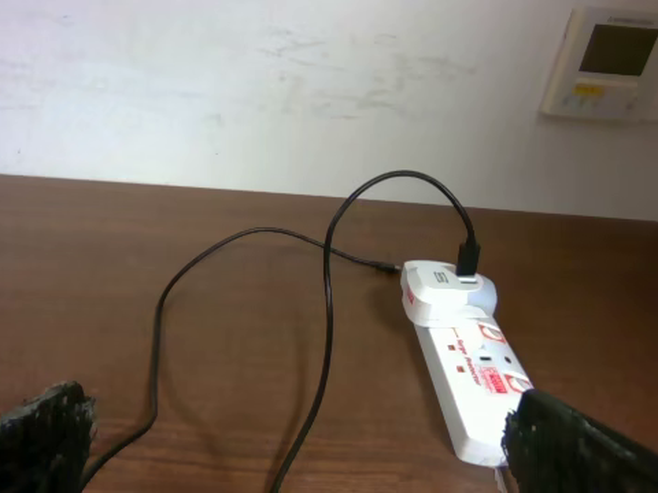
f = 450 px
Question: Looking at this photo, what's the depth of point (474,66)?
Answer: 56.0 cm

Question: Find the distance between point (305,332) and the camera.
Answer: 37.6 cm

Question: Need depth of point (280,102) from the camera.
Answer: 56.2 cm

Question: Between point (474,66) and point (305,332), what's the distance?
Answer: 40.2 cm

